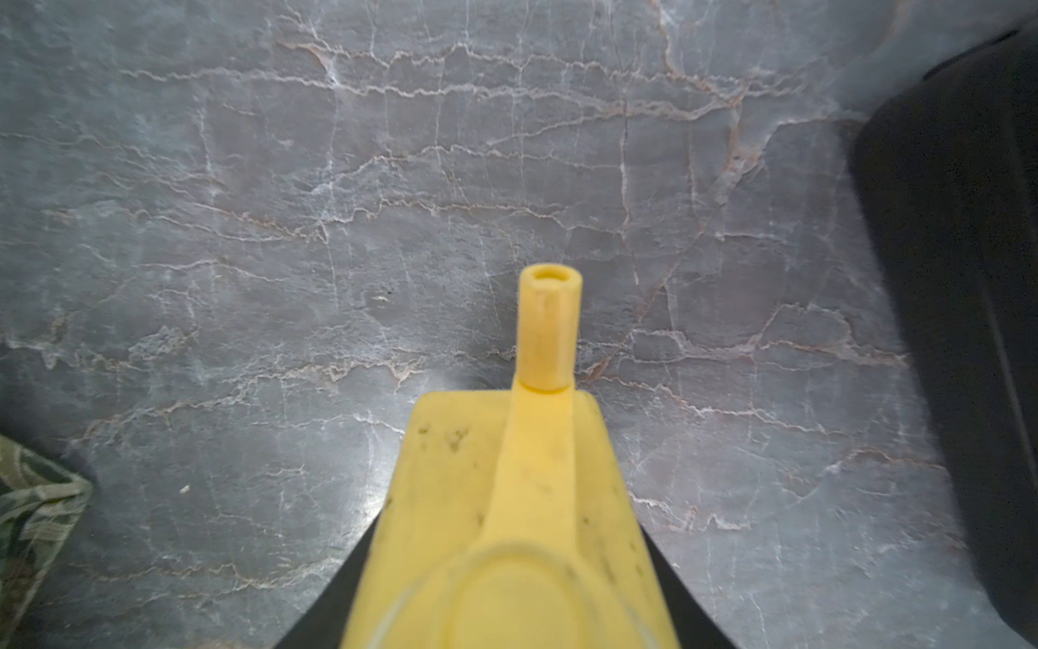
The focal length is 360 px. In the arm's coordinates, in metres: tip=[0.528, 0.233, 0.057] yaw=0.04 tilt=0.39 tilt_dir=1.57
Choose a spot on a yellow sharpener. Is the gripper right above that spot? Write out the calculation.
Yellow sharpener: at (567, 575)
Going straight down, the gripper lands at: (511, 457)
Offset right in the image ≈ 0.008 m
Offset up in the image ≈ 0.019 m, after correcting for the viewing angle (in raw pixels, the point is below the landing spot)
Image right, in the arm's axes = (cos(yaw), sin(yaw)) = (cos(0.04), sin(0.04)) = (0.999, 0.040)
Image up, in the arm's axes = (-sin(yaw), cos(yaw)) = (-0.040, 0.999)
Move = offset right * image right + offset up * image up = 0.008 * (0.999, 0.040) + 0.019 * (-0.040, 0.999) = (0.007, 0.019) m
Target = tip + move = (0.528, 0.233) + (0.007, 0.019) = (0.535, 0.252) m
Length of the move = sqrt(0.007^2 + 0.019^2) = 0.02025 m
Lined up (within 0.02 m)? 0.02025 >= 0.02, so no
